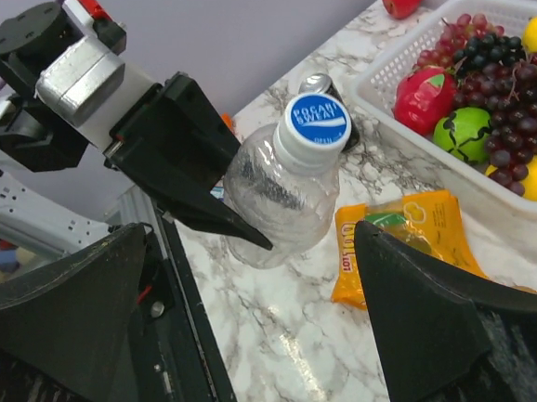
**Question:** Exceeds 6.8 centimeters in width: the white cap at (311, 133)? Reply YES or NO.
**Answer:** NO.

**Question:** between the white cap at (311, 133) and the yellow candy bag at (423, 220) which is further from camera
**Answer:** yellow candy bag

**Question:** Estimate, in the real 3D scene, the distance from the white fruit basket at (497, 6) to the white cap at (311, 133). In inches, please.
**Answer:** 22.2

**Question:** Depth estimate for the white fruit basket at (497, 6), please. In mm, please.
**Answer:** 541

